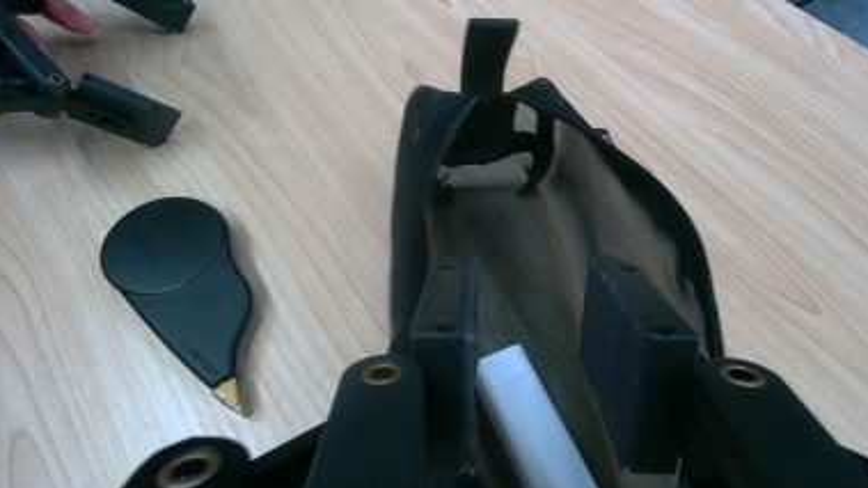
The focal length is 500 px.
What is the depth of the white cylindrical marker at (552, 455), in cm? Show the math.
Real size ≈ 2.1 cm
Endpoints: (518, 475), (574, 444)
Size in the image = sqrt((574 - 518)^2 + (475 - 444)^2) = 64 px
Depth = focal length * real size / size in the image = 500 * 2.1 / 64 = 16.4 cm
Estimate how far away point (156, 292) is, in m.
0.193
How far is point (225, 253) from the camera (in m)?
0.204
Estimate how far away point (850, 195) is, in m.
0.250
